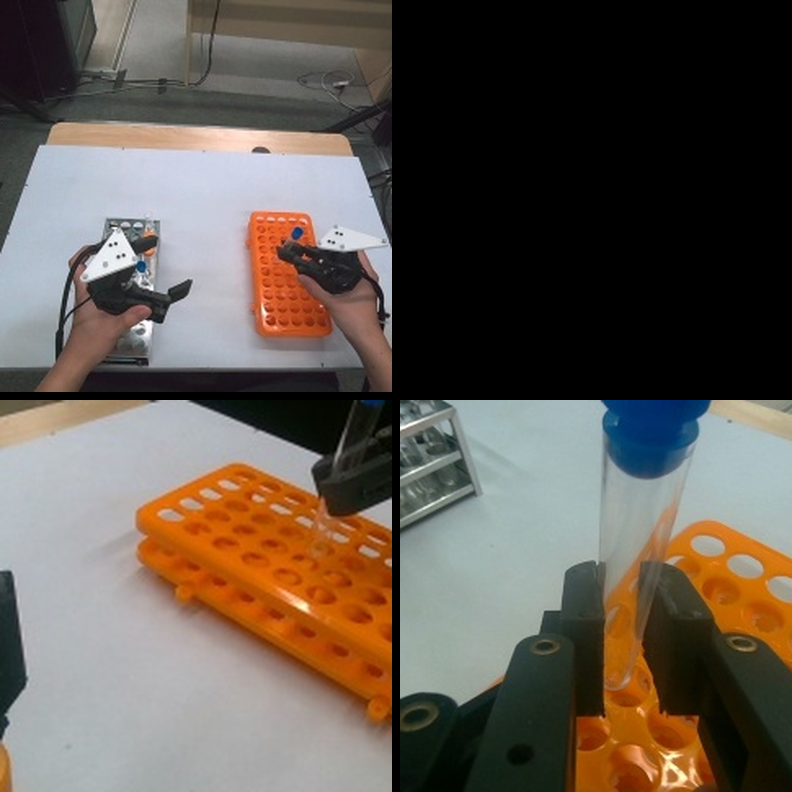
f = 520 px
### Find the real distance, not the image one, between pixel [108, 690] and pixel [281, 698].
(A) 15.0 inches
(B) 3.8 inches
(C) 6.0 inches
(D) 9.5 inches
(B)

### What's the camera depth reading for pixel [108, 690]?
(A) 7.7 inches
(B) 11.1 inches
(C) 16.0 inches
(B)

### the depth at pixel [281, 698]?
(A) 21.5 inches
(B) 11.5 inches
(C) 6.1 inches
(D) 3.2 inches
(B)

